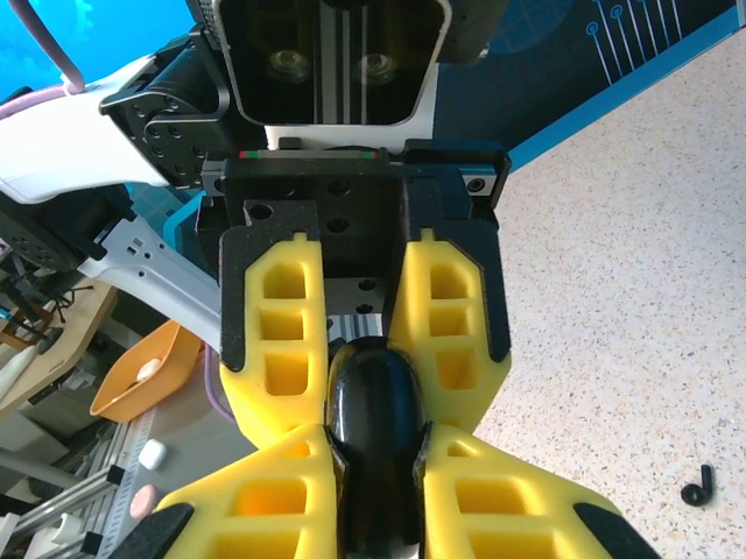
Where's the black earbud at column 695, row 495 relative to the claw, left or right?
Right.

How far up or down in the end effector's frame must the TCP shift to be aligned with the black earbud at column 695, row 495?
20.5 centimeters down.

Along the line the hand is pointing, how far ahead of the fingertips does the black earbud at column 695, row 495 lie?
15.5 centimeters.

